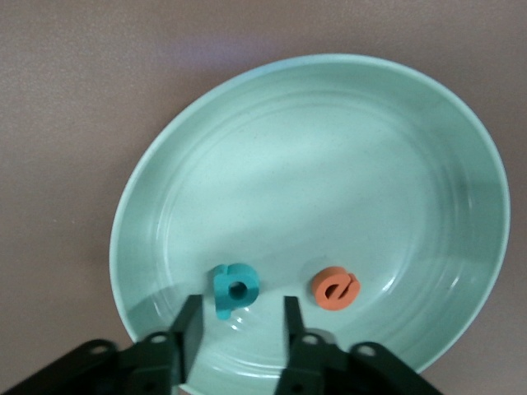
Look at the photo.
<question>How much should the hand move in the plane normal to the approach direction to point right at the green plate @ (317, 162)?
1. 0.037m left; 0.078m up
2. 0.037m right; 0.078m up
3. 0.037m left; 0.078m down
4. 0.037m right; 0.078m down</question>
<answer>2</answer>
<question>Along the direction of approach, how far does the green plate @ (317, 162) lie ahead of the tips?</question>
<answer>0.005m</answer>
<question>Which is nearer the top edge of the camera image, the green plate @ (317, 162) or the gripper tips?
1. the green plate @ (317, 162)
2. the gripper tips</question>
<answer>1</answer>
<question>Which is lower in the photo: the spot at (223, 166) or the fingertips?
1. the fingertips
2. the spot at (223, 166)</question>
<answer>1</answer>
